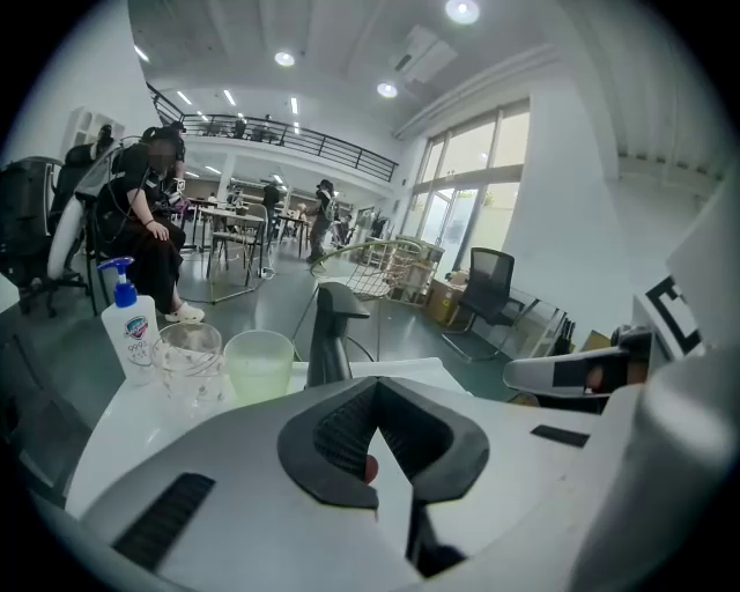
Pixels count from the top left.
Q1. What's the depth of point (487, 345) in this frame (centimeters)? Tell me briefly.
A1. From the lens, point (487, 345) is about 182 centimeters away.

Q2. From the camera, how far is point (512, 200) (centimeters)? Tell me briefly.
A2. Seen from the camera, point (512, 200) lies at a depth of 221 centimeters.

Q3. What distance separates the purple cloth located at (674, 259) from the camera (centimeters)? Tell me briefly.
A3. I can't spot any purple cloth.

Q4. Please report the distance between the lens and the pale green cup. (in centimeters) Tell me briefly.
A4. The estimated depth of the pale green cup from the camera is 18 centimeters.

